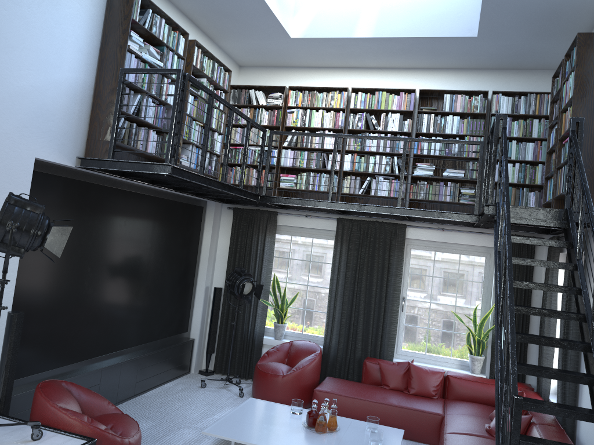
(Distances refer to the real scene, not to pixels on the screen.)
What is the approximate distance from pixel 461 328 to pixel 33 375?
4936 millimetres

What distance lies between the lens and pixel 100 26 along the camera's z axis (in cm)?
476

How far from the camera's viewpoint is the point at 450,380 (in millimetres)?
6133

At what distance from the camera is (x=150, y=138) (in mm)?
5223

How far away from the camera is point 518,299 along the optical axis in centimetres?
626

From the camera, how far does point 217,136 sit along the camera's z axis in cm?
665

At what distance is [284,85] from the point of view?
7560mm

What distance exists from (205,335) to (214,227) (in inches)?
62.3

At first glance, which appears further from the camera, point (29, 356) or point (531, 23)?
point (531, 23)

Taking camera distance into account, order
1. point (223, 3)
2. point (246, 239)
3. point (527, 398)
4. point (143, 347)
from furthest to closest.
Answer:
point (246, 239), point (143, 347), point (223, 3), point (527, 398)

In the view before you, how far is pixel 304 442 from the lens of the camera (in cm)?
454

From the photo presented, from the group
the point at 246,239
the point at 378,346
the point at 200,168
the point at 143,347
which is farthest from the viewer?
the point at 246,239

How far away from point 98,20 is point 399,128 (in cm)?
382

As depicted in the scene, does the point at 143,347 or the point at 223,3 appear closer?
the point at 223,3

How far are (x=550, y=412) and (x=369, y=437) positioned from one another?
2.16 meters

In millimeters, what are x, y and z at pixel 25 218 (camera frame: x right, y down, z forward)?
(-1684, 101, 3186)

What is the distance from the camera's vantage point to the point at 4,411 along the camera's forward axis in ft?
12.5

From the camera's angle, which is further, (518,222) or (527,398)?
(518,222)

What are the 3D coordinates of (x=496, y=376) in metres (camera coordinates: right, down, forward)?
(1.33, 1.16, 3.41)

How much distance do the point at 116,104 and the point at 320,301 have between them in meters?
3.98

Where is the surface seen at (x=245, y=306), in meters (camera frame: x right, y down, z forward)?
(-0.73, 1.48, 7.27)

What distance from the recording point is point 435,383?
19.7 feet

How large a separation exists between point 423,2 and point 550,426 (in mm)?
4661
